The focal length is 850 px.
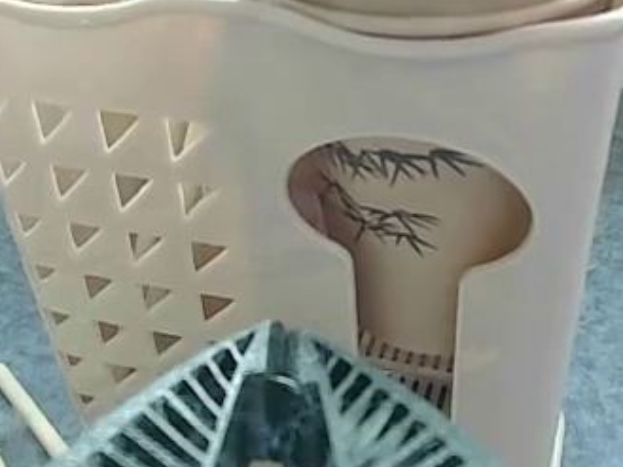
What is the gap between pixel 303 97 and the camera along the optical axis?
0.515 feet

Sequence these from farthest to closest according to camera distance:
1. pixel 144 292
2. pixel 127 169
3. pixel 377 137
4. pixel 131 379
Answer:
pixel 131 379 > pixel 144 292 > pixel 127 169 > pixel 377 137

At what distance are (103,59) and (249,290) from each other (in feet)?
0.20

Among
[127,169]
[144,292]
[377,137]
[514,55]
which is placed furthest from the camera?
[144,292]

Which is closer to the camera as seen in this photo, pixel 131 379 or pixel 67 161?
pixel 67 161

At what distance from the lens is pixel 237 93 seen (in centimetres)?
16.1

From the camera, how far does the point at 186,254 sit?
0.20 metres

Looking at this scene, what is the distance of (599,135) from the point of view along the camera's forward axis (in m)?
0.15

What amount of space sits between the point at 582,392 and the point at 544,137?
15.5 centimetres

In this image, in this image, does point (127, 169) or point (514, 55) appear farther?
point (127, 169)

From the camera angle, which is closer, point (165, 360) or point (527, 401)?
point (527, 401)

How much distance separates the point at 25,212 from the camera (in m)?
0.21

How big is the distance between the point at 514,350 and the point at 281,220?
58 mm

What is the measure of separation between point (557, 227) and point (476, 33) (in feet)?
0.15

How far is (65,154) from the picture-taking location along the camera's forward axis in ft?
0.62

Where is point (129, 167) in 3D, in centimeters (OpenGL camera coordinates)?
(-3.9, 1.4, -18.4)

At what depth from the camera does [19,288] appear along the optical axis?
34.1cm

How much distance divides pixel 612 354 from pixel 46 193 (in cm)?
19.7

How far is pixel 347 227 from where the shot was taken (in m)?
0.18

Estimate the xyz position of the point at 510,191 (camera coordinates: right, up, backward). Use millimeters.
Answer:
(38, 8, -163)

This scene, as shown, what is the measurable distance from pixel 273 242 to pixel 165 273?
32mm

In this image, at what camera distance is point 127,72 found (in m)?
0.17

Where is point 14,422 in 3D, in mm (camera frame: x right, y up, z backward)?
(-96, -61, -285)
